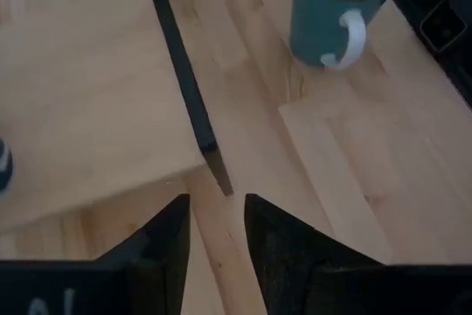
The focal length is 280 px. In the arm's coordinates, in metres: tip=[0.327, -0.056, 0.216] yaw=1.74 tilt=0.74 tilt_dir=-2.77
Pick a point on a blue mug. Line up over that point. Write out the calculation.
Blue mug: pixel (329, 21)
Spot straight below the gripper: (243, 249)
Error right in the image ≈ 0.103 m
Error up in the image ≈ 0.210 m
Image right, in the arm's axes = (cos(yaw), sin(yaw)) = (cos(1.74), sin(1.74)) = (-0.168, 0.986)
Image up, in the arm's axes = (-sin(yaw), cos(yaw)) = (-0.986, -0.168)
Move = error right × image right + error up × image up = 0.103 × (-0.168, 0.986) + 0.210 × (-0.986, -0.168) = (-0.224, 0.066) m
New position = tip + move = (0.327, -0.056) + (-0.224, 0.066) = (0.103, 0.010) m
Length of the move = √((-0.224)² + 0.066²) = 0.234 m
Already lined up (within 0.02 m)? 0.234 ≥ 0.02, so no
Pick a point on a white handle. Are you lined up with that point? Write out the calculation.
White handle: pixel (352, 22)
Spot straight below the gripper: (243, 249)
Error right in the image ≈ 0.117 m
Error up in the image ≈ 0.191 m
Image right, in the arm's axes = (cos(yaw), sin(yaw)) = (cos(1.74), sin(1.74)) = (-0.168, 0.986)
Image up, in the arm's axes = (-sin(yaw), cos(yaw)) = (-0.986, -0.168)
Move = error right × image right + error up × image up = 0.117 × (-0.168, 0.986) + 0.191 × (-0.986, -0.168) = (-0.208, 0.083) m
New position = tip + move = (0.327, -0.056) + (-0.208, 0.083) = (0.119, 0.027) m
Length of the move = √((-0.208)² + 0.083²) = 0.224 m
Lined up (within 0.02 m)? 0.224 ≥ 0.02, so no
